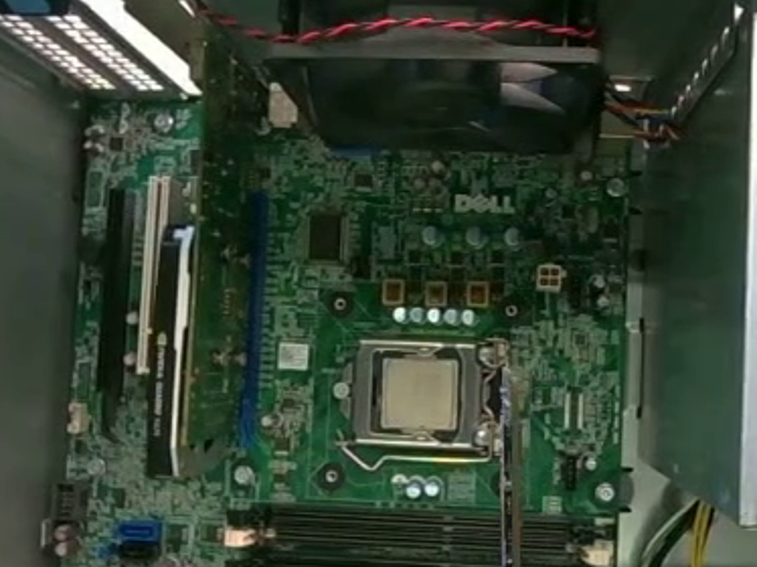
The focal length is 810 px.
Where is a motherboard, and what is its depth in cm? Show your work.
Location: (308, 316)
Endpoints: (76, 336), (622, 386)
Apparent size = √((622 - 76)² + (386 - 336)²) = 548 px
Real size ≈ 24.1 cm
Distance from the camera = focal length × real size / apparent size = 810 × 24.1 / 548 = 35.6 cm
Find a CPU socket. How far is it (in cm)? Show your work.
Location: (415, 397)
Endpoints: (353, 392), (482, 397)
Apparent size = √((482 - 353)² + (397 - 392)²) = 129 px
Real size ≈ 5.6 cm
Distance from the camera = focal length × real size / apparent size = 810 × 5.6 / 129 = 35.2 cm
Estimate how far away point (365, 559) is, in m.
0.341
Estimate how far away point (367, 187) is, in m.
0.354
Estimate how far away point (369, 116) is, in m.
0.262
